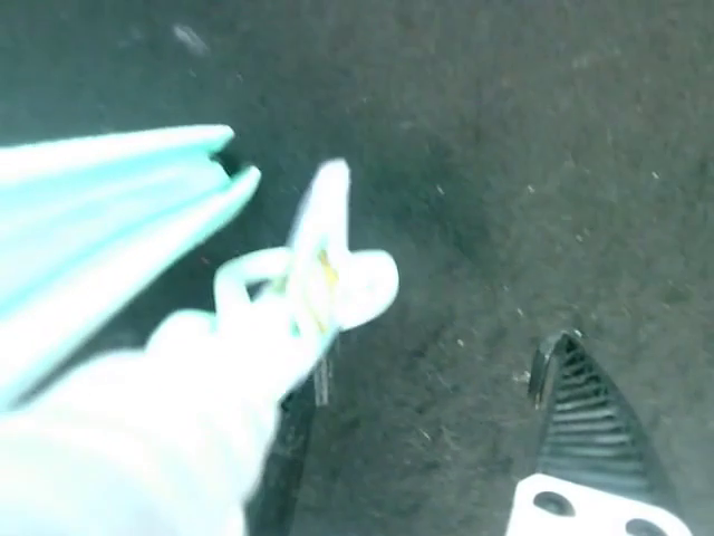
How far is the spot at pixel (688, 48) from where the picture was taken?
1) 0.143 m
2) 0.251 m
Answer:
1
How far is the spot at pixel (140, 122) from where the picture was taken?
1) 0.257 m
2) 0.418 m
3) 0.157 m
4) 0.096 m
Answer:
3
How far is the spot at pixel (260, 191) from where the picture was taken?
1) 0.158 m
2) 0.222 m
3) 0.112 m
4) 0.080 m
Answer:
1
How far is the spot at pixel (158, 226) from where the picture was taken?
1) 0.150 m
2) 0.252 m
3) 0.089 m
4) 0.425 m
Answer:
1
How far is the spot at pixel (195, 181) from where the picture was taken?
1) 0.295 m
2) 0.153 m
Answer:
2
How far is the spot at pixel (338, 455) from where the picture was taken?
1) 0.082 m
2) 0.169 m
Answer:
2
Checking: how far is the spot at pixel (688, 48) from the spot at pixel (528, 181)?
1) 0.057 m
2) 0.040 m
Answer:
1
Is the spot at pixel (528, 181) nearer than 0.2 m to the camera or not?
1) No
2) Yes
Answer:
2
